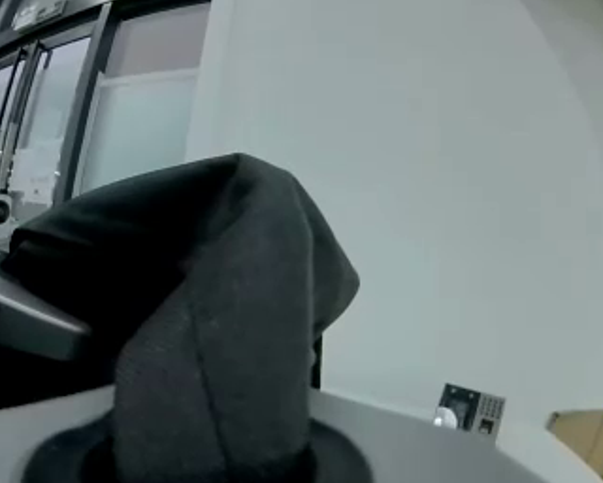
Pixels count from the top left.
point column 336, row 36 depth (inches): 36
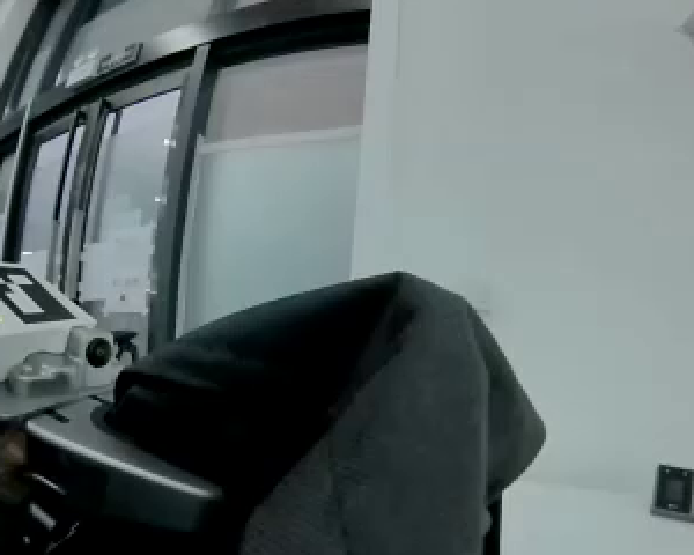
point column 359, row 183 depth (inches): 42
